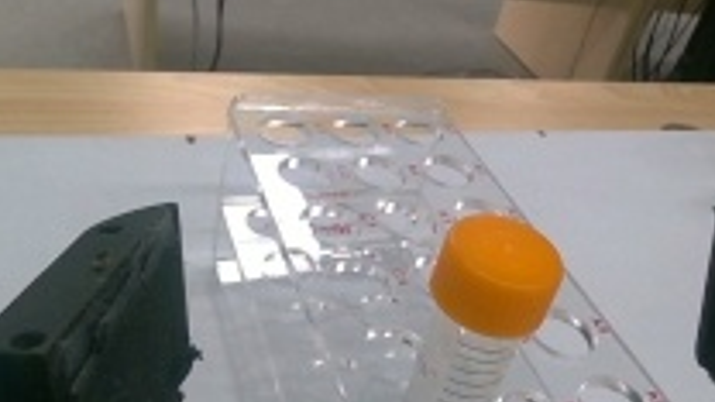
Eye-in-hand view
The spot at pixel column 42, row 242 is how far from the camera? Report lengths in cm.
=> 28.1 cm
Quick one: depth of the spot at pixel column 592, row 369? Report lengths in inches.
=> 7.1 in
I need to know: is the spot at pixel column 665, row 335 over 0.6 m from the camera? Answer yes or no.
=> no
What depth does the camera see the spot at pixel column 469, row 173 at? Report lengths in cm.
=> 24.5 cm
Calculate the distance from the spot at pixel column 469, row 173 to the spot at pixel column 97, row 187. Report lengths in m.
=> 0.161 m
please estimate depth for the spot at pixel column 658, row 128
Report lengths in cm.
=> 51.8 cm
